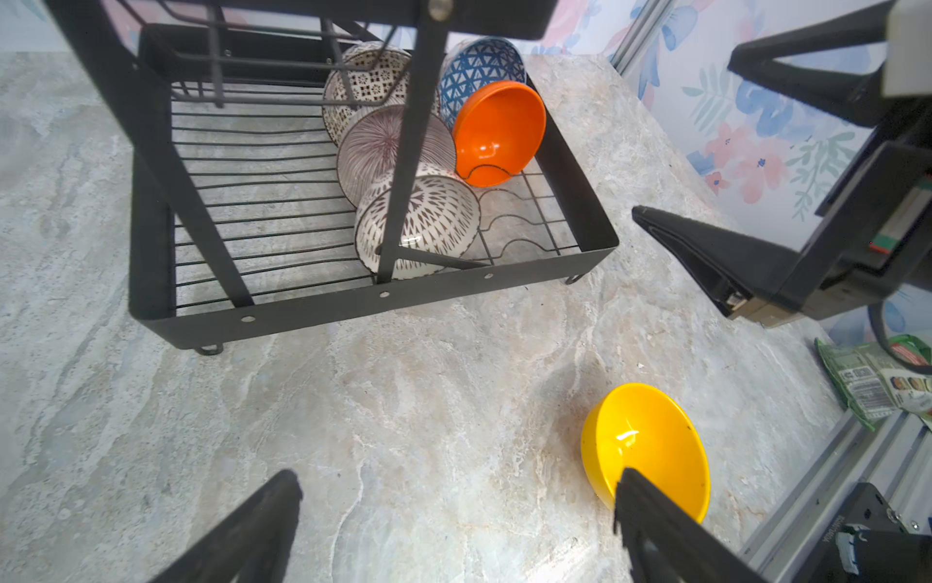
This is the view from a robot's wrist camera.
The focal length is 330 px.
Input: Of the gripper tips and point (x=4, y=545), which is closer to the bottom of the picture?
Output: point (x=4, y=545)
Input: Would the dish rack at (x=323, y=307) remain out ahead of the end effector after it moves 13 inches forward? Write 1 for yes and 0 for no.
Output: 0
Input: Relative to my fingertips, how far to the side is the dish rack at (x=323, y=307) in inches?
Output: left by 4
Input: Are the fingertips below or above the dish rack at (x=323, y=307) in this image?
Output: below
